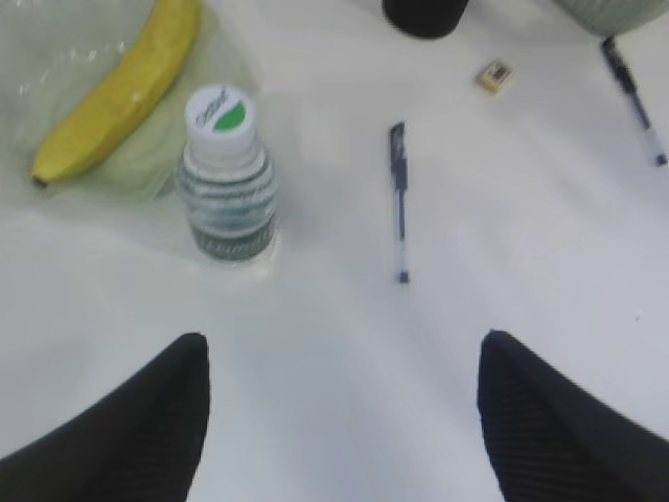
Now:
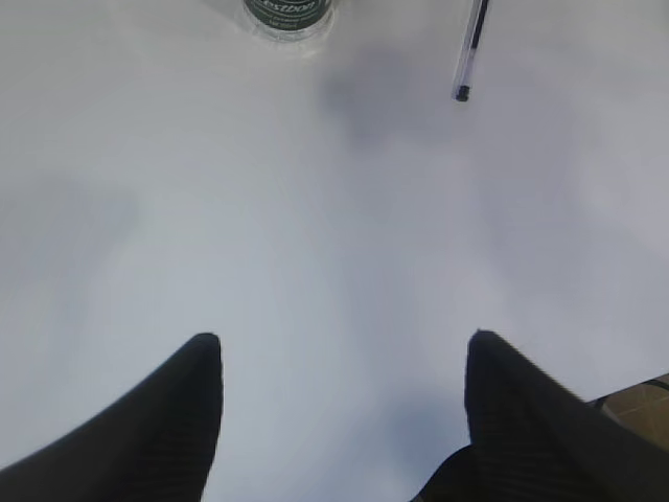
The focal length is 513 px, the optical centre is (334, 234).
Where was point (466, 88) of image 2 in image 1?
[406, 272]
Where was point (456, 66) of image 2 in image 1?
[391, 256]
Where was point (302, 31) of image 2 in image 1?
[253, 259]
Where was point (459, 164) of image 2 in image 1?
[416, 341]
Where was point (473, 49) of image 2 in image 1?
[401, 242]
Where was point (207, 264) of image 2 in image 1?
out of view
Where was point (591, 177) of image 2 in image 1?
[534, 327]
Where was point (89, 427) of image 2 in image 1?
on the gripper
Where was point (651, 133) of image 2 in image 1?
[571, 277]
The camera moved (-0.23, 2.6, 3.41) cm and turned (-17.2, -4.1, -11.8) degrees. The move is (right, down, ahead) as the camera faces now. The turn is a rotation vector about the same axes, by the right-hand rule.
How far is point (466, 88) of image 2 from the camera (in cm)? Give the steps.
In image 1: (406, 272)
Lens distortion: small
Without the rotation = (406, 272) rotated by (17.2, 4.1, 11.8) degrees = (452, 135)
Shift in y = 135 - 88 = 47 px
Pixels from centre = 135 - 234 = -99 px
Depth = (focal length · move down - pixels from centre · move ahead) / shift = (513 · 2.6 - (-99) · 3.41) / 47 = (1333.8 - (-337.59)) / 47 = 1671.39 / 47 = 35.6 cm
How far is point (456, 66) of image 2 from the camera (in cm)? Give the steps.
In image 1: (391, 256)
Lens distortion: small
Without the rotation = (391, 256) rotated by (17.2, 4.1, 11.8) degrees = (441, 115)
Shift in y = 115 - 66 = 49 px
Pixels from centre = 115 - 234 = -119 px
Depth = (focal length · move down - pixels from centre · move ahead) / shift = (513 · 2.6 - (-119) · 3.41) / 49 = (1333.8 - (-405.79)) / 49 = 1739.59 / 49 = 35.5 cm
